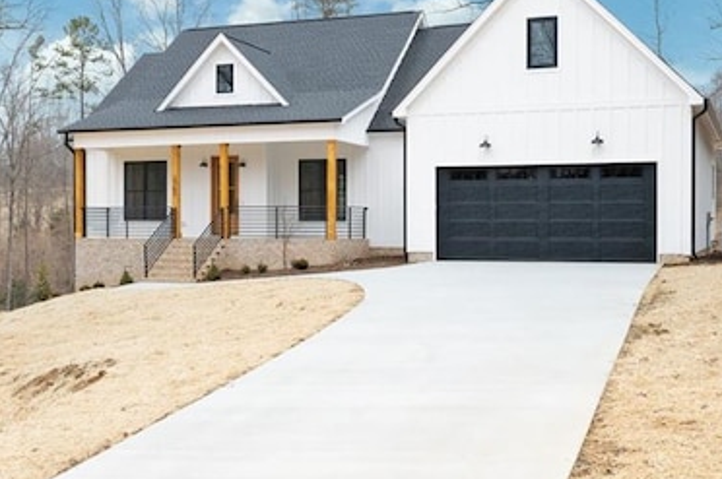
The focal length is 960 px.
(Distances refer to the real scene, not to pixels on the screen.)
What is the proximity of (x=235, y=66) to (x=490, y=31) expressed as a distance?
24.2 ft

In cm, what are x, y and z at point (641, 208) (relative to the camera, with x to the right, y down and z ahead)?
(597, -67, 2092)

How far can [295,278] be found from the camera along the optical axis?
64.3 feet

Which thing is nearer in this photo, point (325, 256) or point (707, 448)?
point (707, 448)

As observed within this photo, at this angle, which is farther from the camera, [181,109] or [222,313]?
[181,109]

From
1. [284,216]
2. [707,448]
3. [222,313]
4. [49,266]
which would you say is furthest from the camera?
[49,266]

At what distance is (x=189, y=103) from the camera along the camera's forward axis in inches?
1020

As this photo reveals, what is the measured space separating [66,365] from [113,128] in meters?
14.0

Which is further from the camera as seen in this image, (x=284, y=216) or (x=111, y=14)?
(x=111, y=14)

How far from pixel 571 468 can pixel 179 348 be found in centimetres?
670

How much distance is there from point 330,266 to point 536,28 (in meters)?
7.20

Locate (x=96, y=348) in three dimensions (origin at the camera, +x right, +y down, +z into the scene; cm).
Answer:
(-380, 156, 1350)

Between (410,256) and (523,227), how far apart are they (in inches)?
105

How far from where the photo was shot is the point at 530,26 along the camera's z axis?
21438 millimetres

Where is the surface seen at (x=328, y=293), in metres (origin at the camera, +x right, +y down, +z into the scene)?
(-0.55, 0.91, 16.05)

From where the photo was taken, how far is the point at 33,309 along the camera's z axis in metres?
20.0

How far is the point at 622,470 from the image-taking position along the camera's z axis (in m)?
6.58

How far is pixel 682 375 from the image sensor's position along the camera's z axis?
372 inches

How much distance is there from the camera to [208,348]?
1190cm

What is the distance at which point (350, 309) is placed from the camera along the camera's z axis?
14.2m

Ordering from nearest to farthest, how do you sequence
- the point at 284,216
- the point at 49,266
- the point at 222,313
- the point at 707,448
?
the point at 707,448 < the point at 222,313 < the point at 284,216 < the point at 49,266

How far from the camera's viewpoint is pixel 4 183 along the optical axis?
42162 mm

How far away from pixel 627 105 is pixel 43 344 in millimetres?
13054
